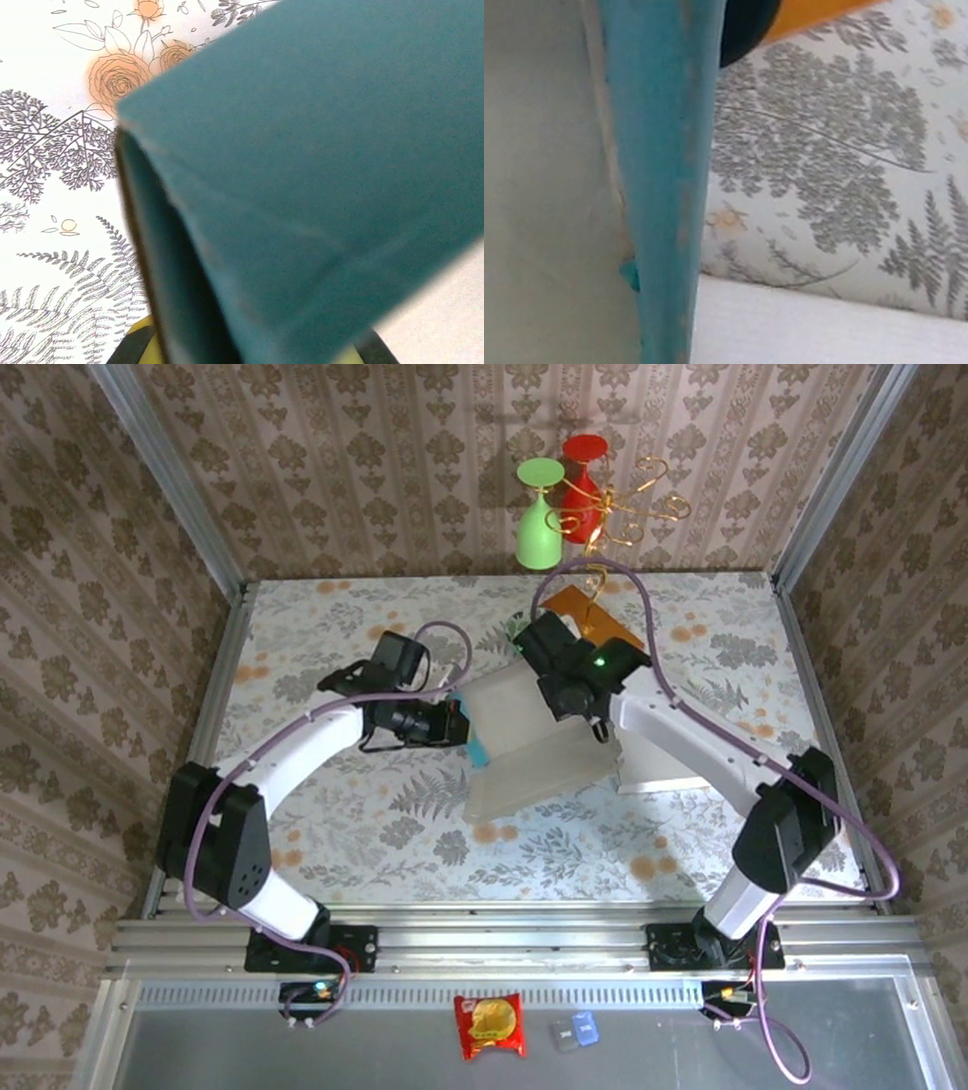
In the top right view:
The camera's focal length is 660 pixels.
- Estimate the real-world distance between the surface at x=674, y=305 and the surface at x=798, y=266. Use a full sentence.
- The direct distance between the surface at x=674, y=305 and the surface at x=798, y=266 works out to 26 centimetres.
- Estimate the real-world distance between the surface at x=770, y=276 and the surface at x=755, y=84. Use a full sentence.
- The direct distance between the surface at x=770, y=276 and the surface at x=755, y=84 works out to 10 centimetres.
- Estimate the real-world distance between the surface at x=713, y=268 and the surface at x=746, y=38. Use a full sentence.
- The direct distance between the surface at x=713, y=268 and the surface at x=746, y=38 works out to 12 centimetres.
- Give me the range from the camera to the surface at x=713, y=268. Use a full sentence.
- The z-distance from the camera to the surface at x=713, y=268 is 31 centimetres.
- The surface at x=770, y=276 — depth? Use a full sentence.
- The distance from the camera to the surface at x=770, y=276 is 32 centimetres.
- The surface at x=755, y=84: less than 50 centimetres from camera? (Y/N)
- Y.
